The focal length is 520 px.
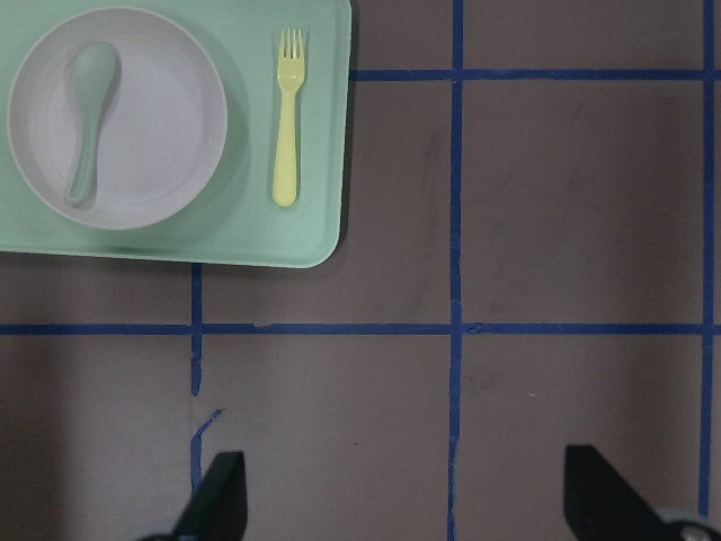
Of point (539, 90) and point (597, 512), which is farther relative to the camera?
point (539, 90)

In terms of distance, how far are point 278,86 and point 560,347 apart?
0.358m

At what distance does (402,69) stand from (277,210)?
6.89 inches

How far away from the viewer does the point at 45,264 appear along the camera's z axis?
49.3 cm

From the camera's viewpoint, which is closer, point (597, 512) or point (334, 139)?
point (597, 512)

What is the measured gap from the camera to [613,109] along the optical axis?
1.589 ft

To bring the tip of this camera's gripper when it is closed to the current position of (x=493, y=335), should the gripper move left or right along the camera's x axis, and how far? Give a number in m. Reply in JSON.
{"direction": "right", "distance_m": 0.112}

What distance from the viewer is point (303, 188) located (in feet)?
1.597

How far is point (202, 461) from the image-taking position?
0.495 m

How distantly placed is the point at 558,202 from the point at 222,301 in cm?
32.7

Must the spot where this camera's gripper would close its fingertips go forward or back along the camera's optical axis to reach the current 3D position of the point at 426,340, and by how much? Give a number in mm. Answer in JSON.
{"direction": "forward", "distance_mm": 331}

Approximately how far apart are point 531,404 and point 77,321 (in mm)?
435

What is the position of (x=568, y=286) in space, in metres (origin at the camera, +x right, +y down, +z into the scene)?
(0.193, 0.013, 0.489)

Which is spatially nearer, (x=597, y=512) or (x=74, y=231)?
(x=597, y=512)

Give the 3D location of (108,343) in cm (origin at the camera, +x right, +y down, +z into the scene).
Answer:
(-23.9, 6.7, 49.4)

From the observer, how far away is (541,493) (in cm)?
49.3

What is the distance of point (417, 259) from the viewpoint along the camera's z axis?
489 millimetres

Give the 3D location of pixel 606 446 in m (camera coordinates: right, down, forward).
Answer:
(0.231, 0.164, 0.492)

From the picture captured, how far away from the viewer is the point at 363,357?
49.2 centimetres

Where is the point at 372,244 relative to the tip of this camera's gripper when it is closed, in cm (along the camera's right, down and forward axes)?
(-0.3, -8.4, 32.9)

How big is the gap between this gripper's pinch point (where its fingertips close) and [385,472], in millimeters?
359

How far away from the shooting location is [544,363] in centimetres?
49.1

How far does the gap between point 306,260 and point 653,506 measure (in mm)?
402

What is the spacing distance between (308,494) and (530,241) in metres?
0.317

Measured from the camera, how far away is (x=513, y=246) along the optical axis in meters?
0.488
